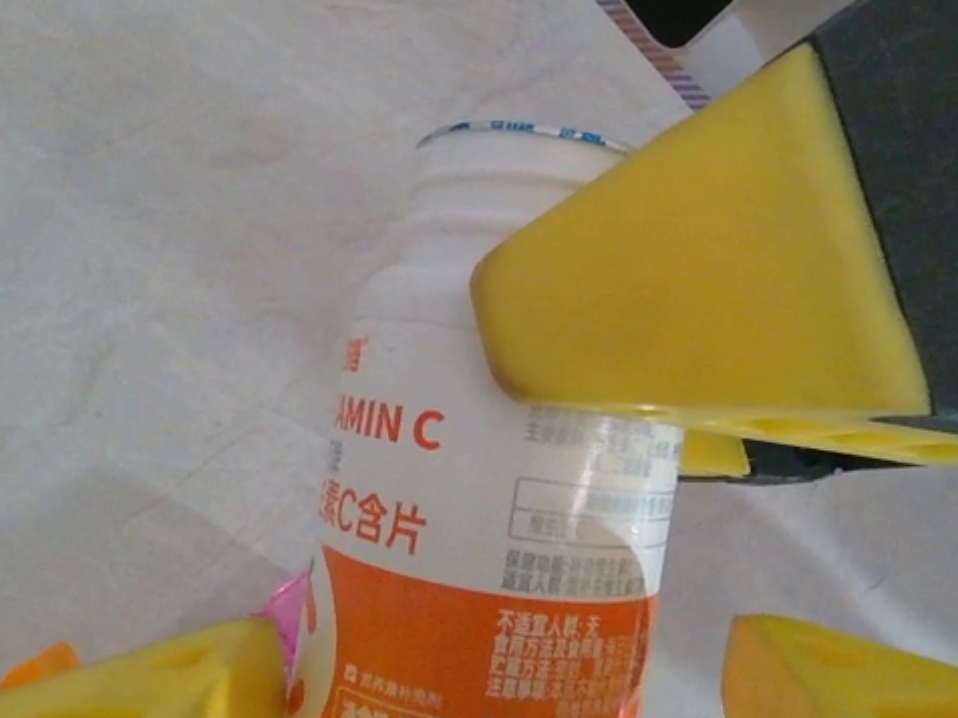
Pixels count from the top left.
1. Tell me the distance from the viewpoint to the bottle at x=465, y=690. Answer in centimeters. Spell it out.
eight centimetres
